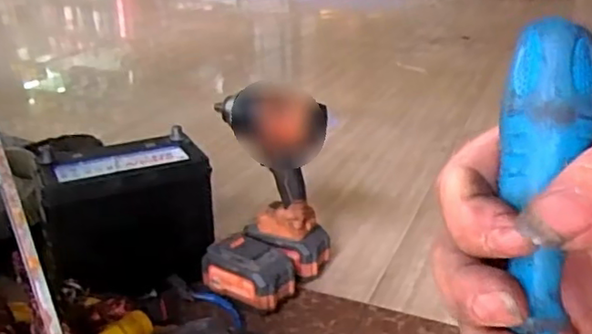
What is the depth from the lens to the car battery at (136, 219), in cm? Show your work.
Edge pixels: (42, 209), (212, 209)
Real span across the line of sight: about 25.3 cm
Span in the image = 212 - 42 = 170 px
Focal length: about 630 px
Distance = focal length * real span / span in the image = 630 * 25.3 / 170 = 93.8 cm
